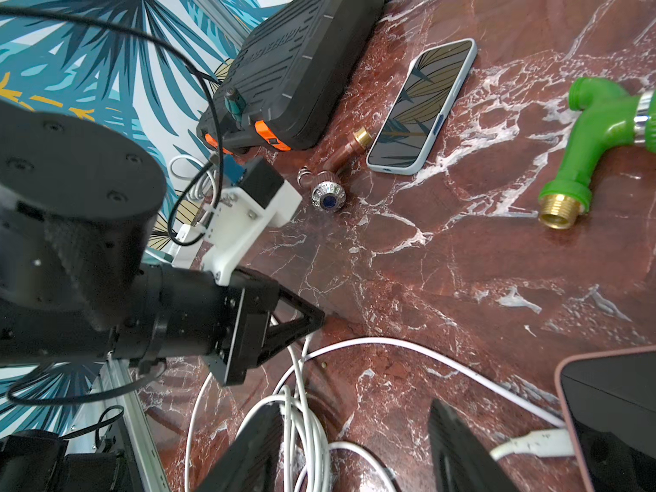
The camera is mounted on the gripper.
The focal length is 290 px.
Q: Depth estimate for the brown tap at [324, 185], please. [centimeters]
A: Somewhere near 31.7 cm.
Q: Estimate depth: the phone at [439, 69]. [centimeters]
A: Roughly 31.5 cm from the viewpoint.
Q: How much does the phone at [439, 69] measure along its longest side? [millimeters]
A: It's 156 mm long.
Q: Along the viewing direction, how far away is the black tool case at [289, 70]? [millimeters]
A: Depth: 398 mm.
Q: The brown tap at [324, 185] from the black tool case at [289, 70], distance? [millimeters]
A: Approximately 192 mm.
